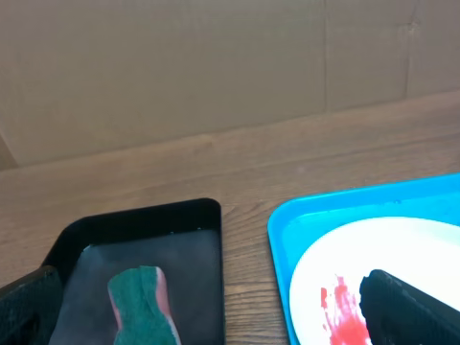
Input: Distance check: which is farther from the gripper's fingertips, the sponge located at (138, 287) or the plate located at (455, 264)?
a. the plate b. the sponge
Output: a
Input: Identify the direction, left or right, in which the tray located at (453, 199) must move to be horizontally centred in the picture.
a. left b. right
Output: a
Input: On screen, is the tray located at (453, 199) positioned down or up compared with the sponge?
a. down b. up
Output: b
